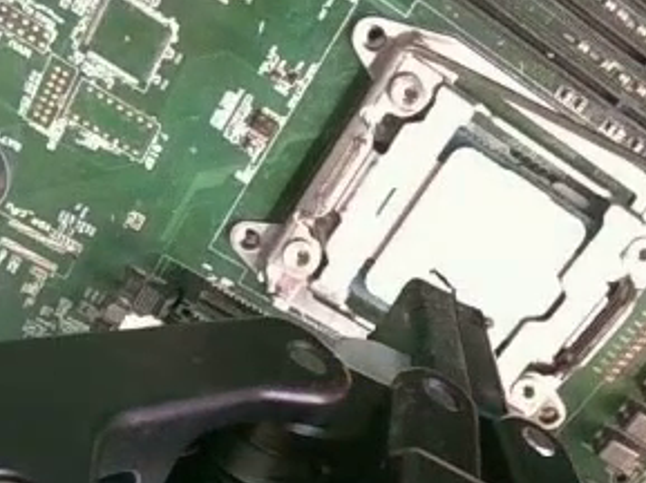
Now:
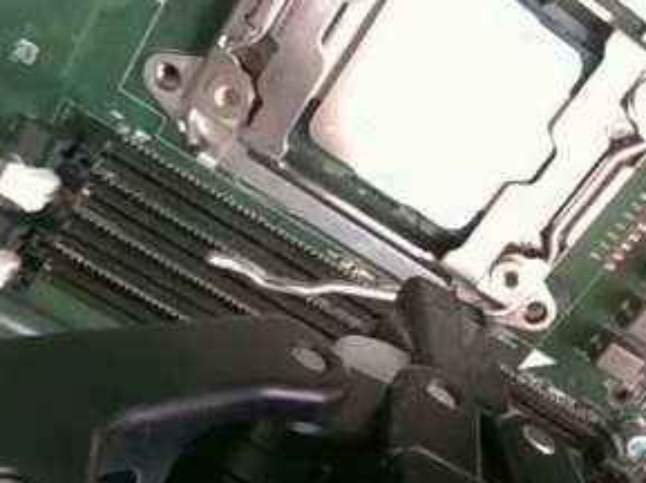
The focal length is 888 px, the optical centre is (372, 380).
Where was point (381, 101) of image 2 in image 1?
[423, 260]
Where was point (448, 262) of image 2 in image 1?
hidden
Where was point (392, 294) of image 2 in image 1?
hidden
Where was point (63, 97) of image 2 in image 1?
[163, 254]
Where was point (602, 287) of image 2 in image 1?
[604, 393]
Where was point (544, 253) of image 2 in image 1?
[555, 371]
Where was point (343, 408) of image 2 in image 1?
on the gripper
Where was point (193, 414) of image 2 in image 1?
on the gripper
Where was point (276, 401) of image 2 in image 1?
on the gripper
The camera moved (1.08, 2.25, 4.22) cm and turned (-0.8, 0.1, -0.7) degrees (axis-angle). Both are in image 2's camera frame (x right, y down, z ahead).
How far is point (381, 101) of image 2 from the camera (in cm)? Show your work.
Match in image 1: (423, 260)
Lens distortion: small
With the camera's turn undone = (423, 260) rotated by (0.8, -0.1, 0.7) degrees = (423, 248)
Disparity in y = 248 - 101 = 147 px
Pixels from centre = 248 - 380 = -132 px
Depth = (focal length · move down - pixels from centre · move ahead) / disparity = (888 · 2.25 - (-132) · 4.22) / 147 = (1998 - (-557.04)) / 147 = 2555.04 / 147 = 17.4 cm
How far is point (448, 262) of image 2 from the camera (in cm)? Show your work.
Match in image 1: hidden, so can't triangulate
Estimated depth ≈ 19.1 cm
